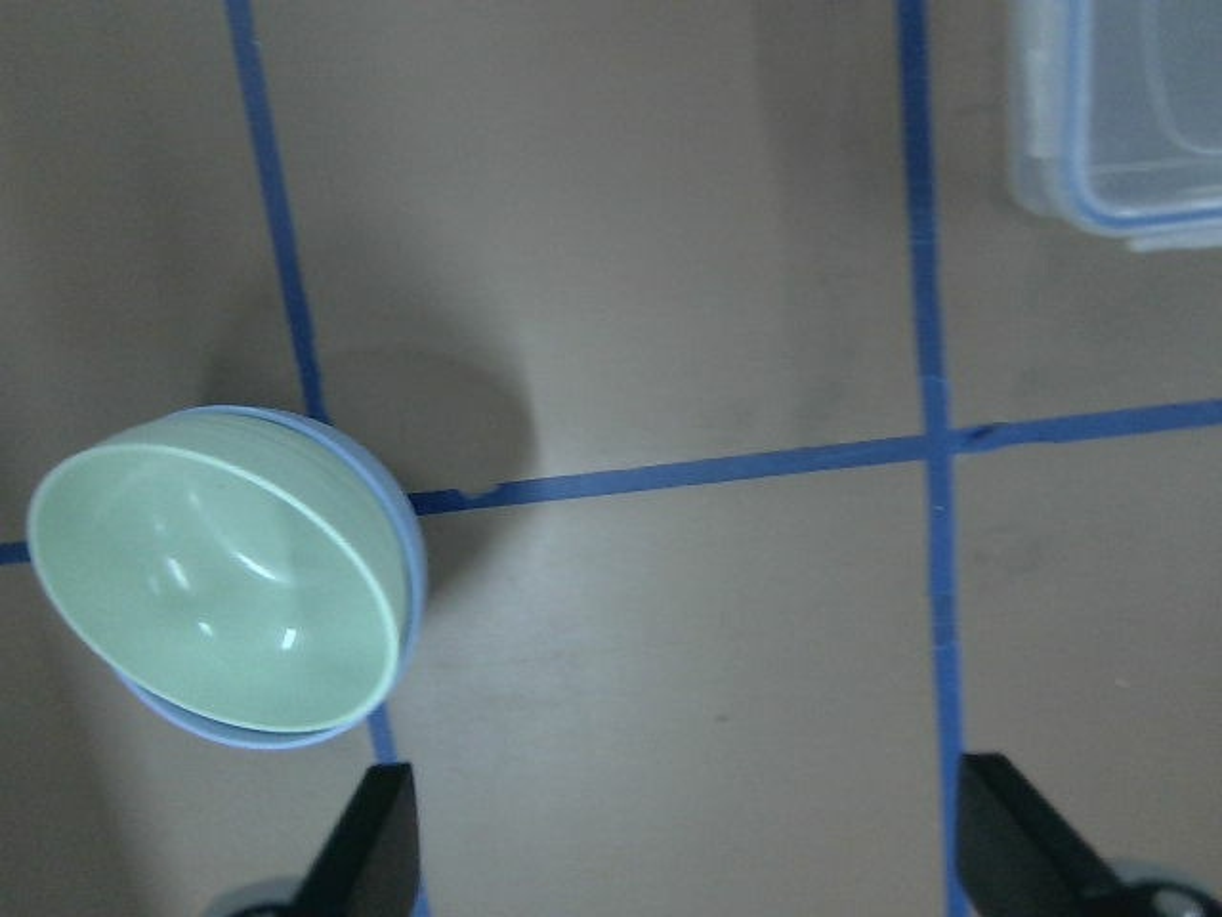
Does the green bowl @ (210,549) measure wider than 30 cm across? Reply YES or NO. NO.
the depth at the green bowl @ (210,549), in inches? 14.0 in.
